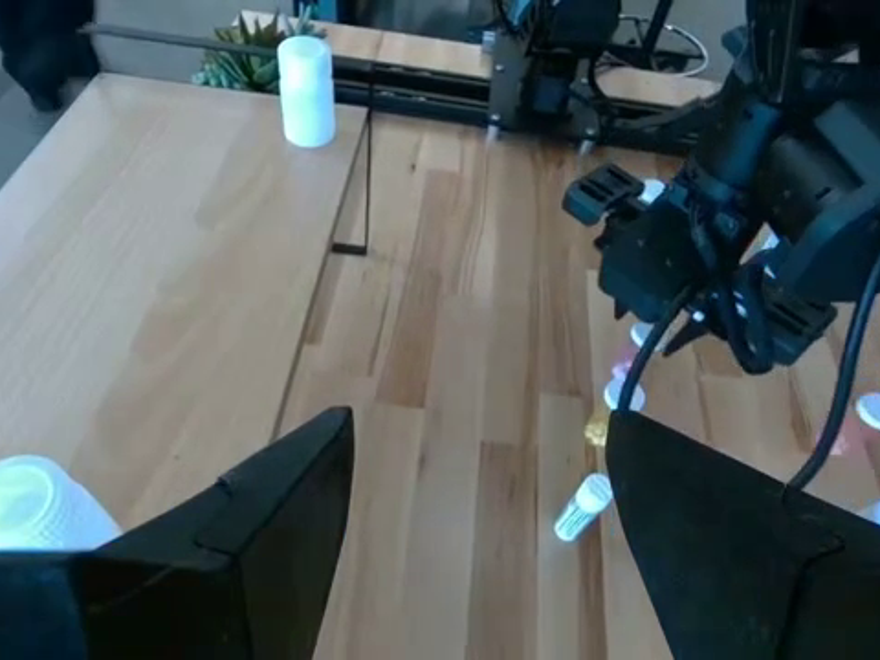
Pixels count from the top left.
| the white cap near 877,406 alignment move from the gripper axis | right: 299 mm, then down: 133 mm |
